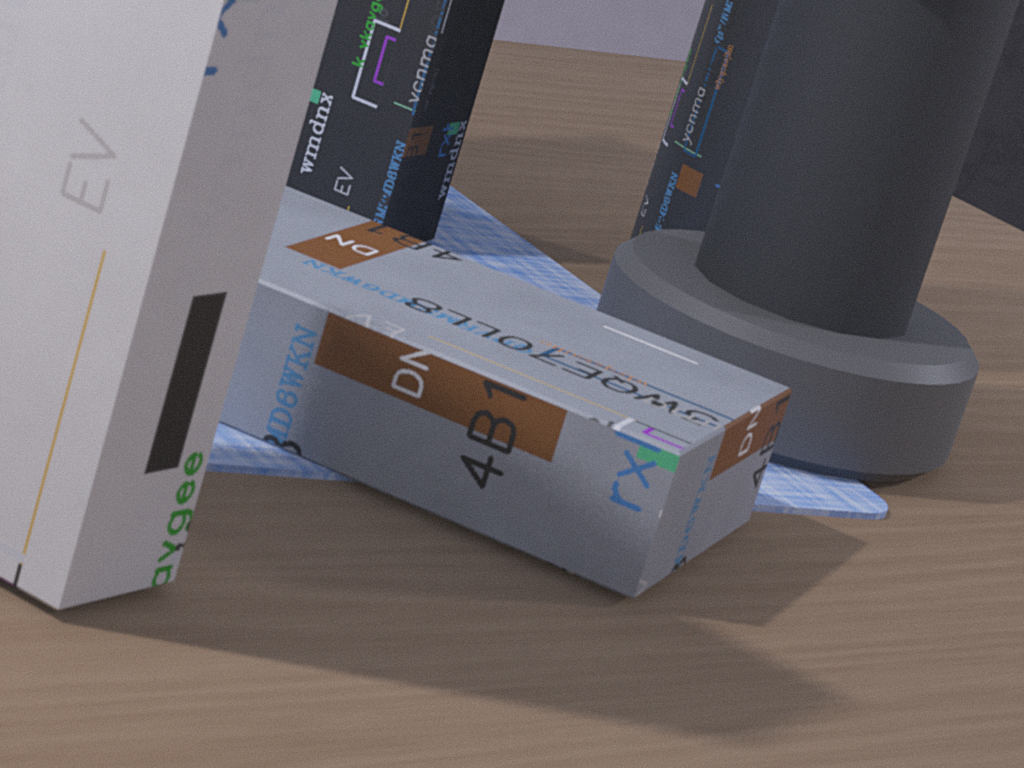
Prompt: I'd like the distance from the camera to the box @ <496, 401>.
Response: 76 cm.

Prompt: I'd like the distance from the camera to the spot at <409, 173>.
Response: 97 cm.

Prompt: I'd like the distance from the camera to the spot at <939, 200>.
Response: 90 cm.

